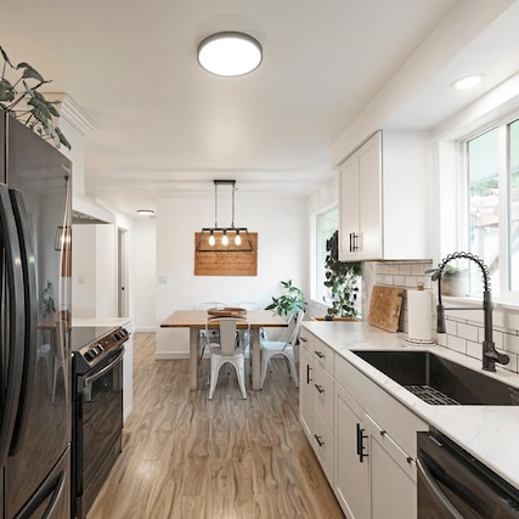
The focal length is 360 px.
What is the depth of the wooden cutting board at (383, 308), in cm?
268.4
